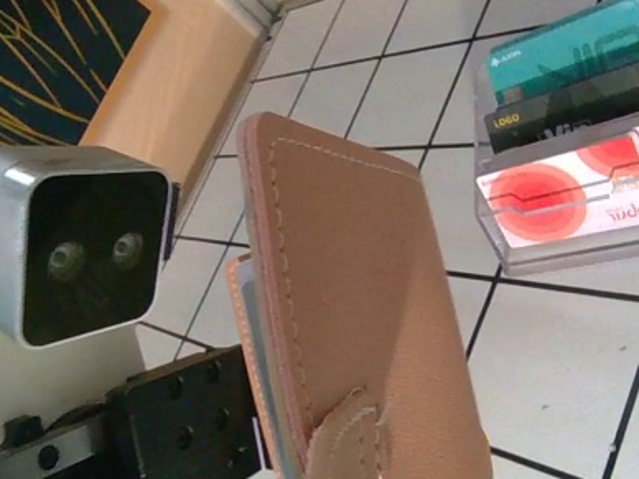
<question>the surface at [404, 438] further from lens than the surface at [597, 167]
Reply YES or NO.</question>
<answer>NO</answer>
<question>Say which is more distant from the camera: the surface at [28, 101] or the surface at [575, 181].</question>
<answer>The surface at [28, 101]</answer>
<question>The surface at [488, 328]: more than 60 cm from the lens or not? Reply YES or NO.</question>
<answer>NO</answer>
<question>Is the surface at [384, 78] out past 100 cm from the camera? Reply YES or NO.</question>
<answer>NO</answer>
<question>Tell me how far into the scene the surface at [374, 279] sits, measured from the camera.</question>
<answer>12.1 cm</answer>
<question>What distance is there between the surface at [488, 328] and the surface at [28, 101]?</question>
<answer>54.0 cm</answer>
